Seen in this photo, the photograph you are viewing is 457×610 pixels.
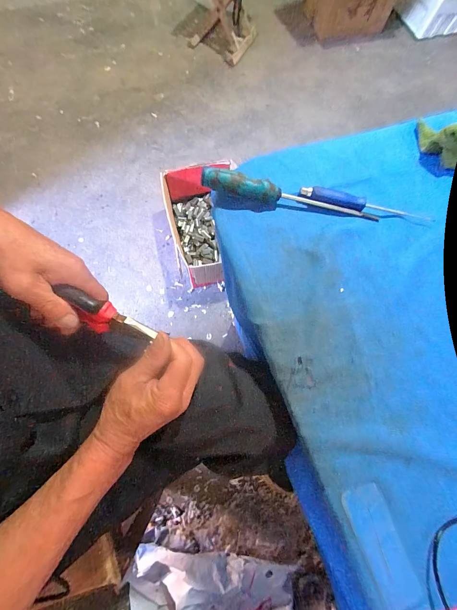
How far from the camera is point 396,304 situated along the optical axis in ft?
1.14

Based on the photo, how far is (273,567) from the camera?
2.258ft

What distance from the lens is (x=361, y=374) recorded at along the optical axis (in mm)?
317

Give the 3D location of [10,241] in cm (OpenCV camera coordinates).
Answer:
(-20.4, -5.9, 25.3)

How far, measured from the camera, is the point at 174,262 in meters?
1.05

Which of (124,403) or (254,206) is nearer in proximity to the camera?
(124,403)

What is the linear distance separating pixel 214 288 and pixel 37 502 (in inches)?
32.46

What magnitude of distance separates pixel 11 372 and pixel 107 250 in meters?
0.85

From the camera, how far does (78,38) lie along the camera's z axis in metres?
1.39

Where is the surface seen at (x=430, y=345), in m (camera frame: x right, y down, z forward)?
(0.248, 0.049, 0.332)

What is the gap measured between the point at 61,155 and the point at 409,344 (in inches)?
57.10

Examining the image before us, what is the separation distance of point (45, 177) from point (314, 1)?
156.4cm

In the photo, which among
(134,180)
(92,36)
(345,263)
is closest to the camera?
(345,263)

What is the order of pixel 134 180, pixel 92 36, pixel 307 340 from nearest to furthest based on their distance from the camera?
pixel 307 340, pixel 134 180, pixel 92 36

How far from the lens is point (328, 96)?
134.7 centimetres

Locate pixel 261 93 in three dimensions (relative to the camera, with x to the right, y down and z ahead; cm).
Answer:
(16.3, -103.5, 132.8)

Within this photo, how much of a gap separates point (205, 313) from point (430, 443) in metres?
0.79

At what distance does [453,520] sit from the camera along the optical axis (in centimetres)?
28.1

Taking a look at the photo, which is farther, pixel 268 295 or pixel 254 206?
pixel 254 206

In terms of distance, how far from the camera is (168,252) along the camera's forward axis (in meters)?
1.06

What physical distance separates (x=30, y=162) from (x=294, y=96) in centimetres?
125.3

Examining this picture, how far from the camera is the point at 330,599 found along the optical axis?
745mm

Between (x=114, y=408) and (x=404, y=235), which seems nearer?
(x=114, y=408)
